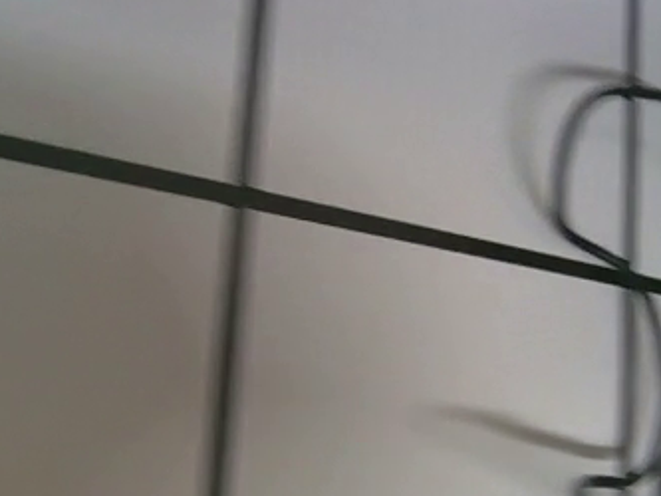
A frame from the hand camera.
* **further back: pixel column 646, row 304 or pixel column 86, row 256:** pixel column 646, row 304
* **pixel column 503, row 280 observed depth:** 17 centimeters
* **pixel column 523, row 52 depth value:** 18 centimeters
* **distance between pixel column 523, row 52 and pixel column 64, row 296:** 12 centimeters
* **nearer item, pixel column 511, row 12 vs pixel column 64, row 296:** pixel column 64, row 296
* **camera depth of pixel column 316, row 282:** 15 centimeters
